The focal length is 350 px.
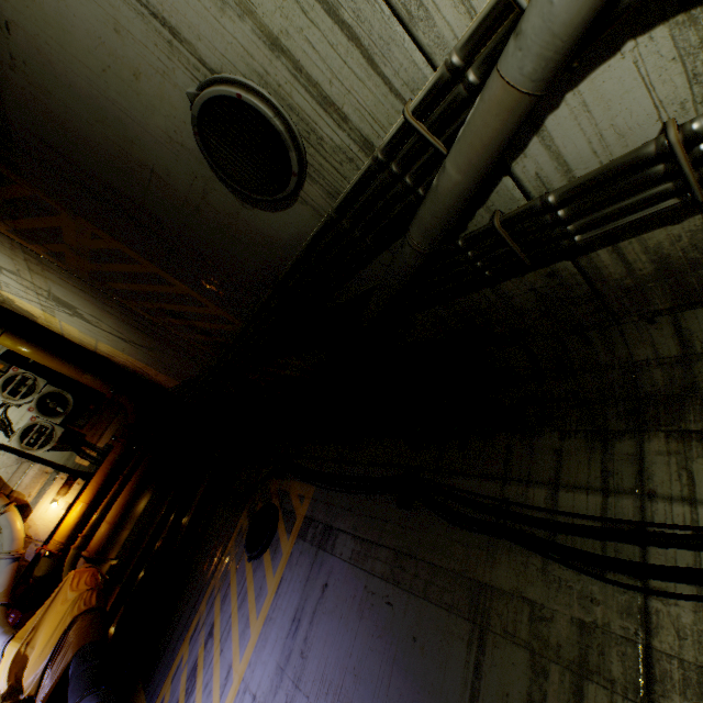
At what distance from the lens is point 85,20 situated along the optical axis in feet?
6.95

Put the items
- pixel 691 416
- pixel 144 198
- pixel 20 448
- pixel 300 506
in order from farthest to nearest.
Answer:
pixel 20 448
pixel 300 506
pixel 144 198
pixel 691 416

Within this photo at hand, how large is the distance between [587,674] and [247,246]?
13.3ft

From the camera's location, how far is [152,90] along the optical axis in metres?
2.37

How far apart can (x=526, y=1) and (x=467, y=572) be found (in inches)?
140

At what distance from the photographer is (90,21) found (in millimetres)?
2113

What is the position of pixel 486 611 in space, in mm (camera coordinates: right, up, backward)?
(1019, -1967, -2662)

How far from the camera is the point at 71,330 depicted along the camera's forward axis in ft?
29.3

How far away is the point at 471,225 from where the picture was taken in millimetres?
2396

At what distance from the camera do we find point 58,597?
25.3 ft

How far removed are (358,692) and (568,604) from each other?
202 centimetres

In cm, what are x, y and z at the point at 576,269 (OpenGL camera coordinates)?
(154, 56, -240)

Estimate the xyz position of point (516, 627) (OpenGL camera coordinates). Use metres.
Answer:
(1.16, -1.94, -2.46)

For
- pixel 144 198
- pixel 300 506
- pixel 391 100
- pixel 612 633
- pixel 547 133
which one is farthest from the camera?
pixel 300 506

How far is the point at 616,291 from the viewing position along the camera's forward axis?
8.01 feet

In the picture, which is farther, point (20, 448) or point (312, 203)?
point (20, 448)

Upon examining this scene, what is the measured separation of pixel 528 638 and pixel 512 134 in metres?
3.08

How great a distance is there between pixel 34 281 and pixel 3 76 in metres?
5.25

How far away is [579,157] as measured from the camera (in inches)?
72.2

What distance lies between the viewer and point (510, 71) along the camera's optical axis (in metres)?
1.43

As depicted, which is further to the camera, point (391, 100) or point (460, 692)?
point (460, 692)

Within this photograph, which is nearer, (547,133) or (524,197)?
(547,133)

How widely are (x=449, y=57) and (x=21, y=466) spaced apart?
40.3 ft
